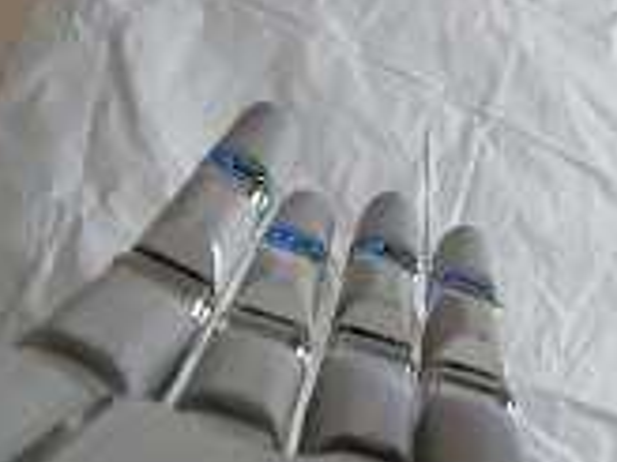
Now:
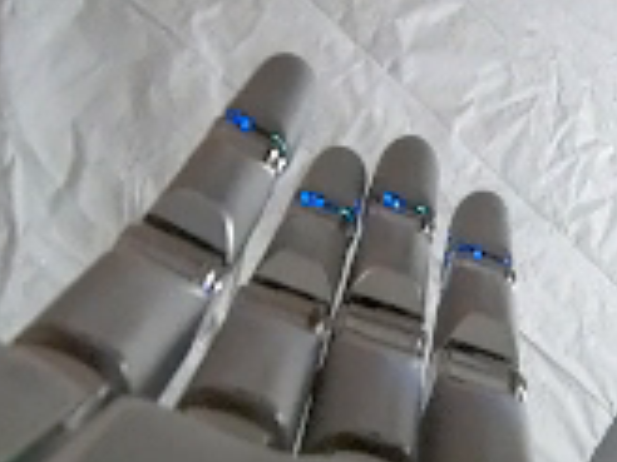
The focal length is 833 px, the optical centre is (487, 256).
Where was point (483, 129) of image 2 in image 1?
out of view
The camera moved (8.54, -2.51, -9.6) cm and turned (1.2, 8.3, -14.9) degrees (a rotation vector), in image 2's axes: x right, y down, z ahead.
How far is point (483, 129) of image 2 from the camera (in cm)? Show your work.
Same point in image 1: out of view, so can't triangulate
Depth ≈ 94.2 cm
